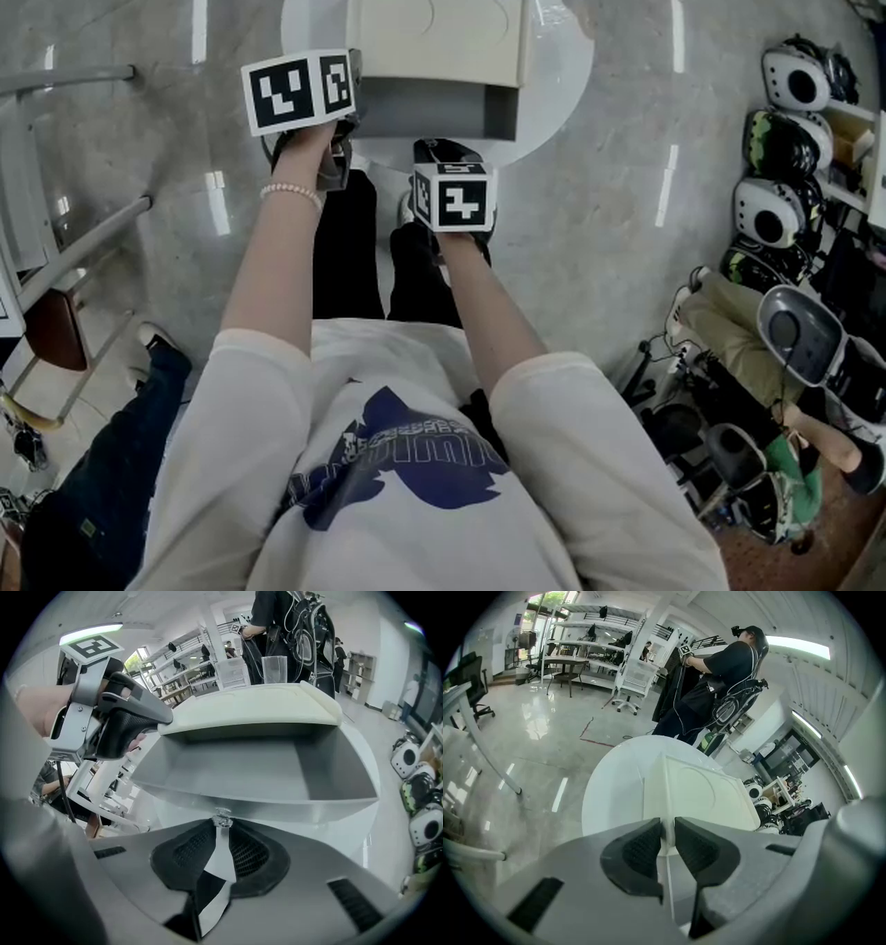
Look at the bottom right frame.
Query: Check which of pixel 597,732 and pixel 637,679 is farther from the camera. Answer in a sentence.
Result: Of pixel 597,732 and pixel 637,679, the one with the larger depth is pixel 637,679.
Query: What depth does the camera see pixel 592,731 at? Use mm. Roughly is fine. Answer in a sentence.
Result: In camera coordinates, pixel 592,731 has a depth of 1124 mm.
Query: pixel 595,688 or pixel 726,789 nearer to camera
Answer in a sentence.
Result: For pixel 595,688 versus pixel 726,789, closer to the camera is pixel 726,789.
